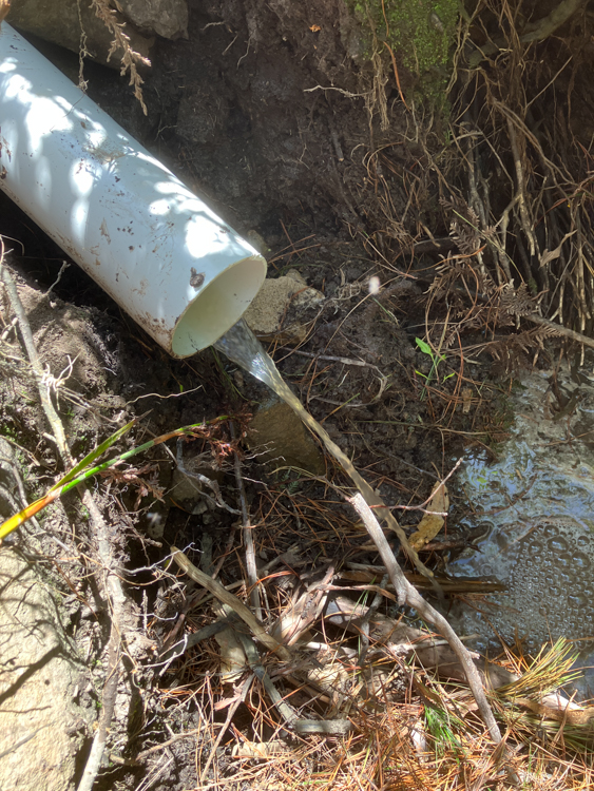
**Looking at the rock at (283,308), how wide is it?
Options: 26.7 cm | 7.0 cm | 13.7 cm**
7.0 cm

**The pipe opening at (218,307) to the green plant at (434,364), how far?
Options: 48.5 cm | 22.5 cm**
22.5 cm

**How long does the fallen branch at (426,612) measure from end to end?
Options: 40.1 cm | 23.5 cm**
23.5 cm

